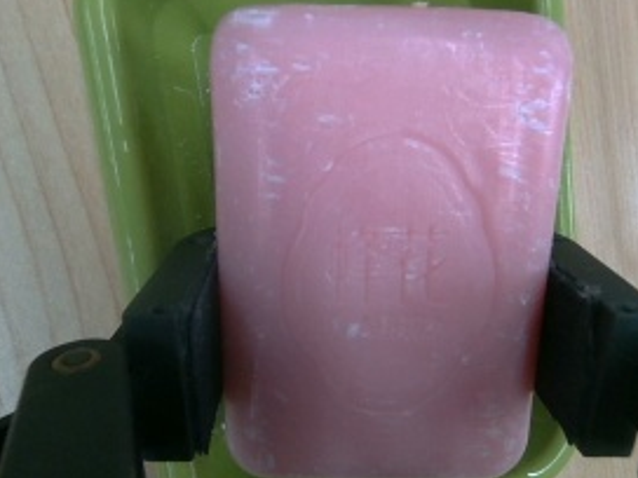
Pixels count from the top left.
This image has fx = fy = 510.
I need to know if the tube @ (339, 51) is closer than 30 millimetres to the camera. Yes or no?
No tube in view.
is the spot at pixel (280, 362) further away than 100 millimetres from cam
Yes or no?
No.
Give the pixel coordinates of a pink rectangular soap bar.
(385, 237)
